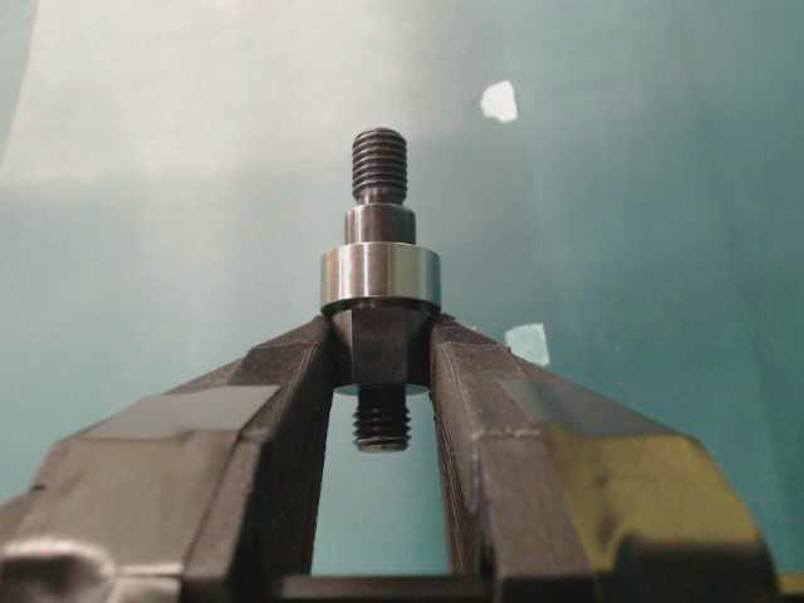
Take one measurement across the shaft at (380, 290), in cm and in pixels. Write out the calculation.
Real size ~ 6.3 cm
Edge pixels: (380, 128), (380, 450)
Size in the image = 450 - 128 = 322 px
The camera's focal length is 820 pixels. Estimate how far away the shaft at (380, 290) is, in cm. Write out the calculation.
Depth = focal length * real size / size in the image = 820 * 6.3 / 322 = 16.0 cm
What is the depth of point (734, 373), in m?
0.222
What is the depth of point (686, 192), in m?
0.245
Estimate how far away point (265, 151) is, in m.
0.275
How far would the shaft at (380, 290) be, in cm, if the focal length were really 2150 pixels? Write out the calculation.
Depth = focal length * real size / size in the image = 2150 * 6.3 / 322 = 42.1 cm
